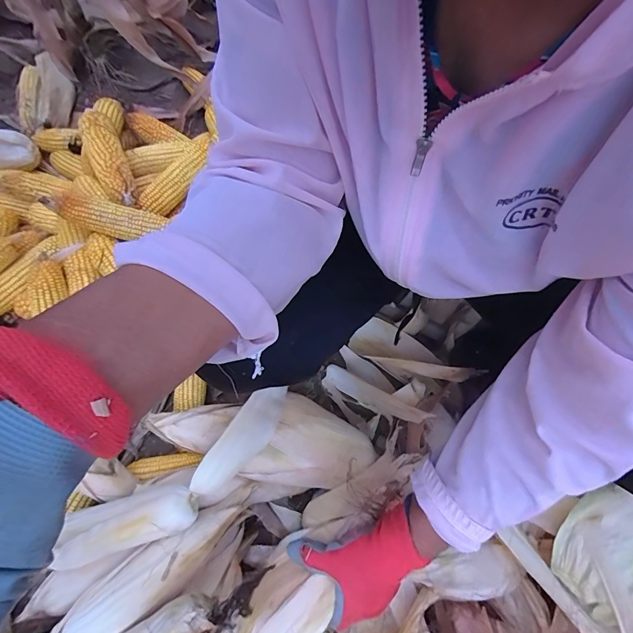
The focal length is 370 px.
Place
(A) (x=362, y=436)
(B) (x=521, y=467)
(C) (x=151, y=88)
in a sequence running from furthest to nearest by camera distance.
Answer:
(C) (x=151, y=88), (A) (x=362, y=436), (B) (x=521, y=467)

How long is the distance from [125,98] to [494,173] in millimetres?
990

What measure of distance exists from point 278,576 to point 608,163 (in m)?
0.447

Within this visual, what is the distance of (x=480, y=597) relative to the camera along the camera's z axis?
1.447ft

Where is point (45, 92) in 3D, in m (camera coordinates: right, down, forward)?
(-0.600, -0.496, 0.817)

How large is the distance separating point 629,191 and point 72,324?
257 millimetres

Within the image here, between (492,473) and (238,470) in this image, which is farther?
(238,470)

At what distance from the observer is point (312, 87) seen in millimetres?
229

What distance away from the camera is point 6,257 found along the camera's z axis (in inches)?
24.58

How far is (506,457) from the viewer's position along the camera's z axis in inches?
12.10

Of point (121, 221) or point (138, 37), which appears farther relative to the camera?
point (138, 37)

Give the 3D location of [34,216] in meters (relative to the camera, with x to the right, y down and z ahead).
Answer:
(-0.515, -0.183, 0.674)

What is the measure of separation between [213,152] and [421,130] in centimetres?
14.4

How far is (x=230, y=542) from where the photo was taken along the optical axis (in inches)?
21.61

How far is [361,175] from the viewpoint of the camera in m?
0.263

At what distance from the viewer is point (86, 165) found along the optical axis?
0.713 meters

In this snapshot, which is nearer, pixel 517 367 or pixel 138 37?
pixel 517 367

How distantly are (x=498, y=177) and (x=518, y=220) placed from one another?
4.2cm

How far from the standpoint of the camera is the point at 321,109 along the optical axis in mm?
237

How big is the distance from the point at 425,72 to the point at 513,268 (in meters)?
0.160

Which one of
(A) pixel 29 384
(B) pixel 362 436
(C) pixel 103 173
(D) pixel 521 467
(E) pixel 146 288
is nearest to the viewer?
(A) pixel 29 384

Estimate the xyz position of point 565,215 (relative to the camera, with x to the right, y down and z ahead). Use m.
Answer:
(0.143, -0.058, 0.212)

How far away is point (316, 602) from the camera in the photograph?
379mm
